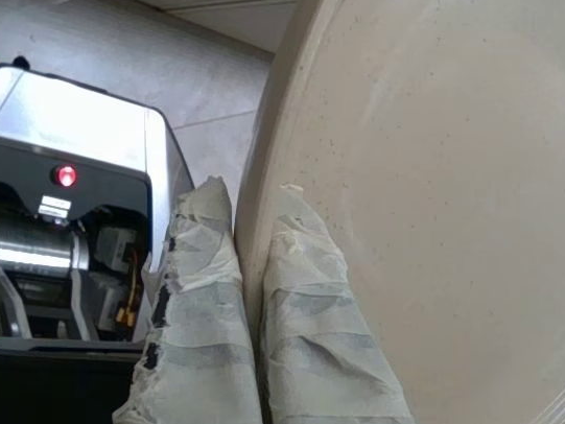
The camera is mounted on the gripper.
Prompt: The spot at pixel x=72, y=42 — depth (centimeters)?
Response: 109.5

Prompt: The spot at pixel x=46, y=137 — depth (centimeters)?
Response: 85.4

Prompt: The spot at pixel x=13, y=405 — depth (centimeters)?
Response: 23.5

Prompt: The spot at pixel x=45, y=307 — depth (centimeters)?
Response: 87.4

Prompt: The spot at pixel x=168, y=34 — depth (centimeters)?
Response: 120.0

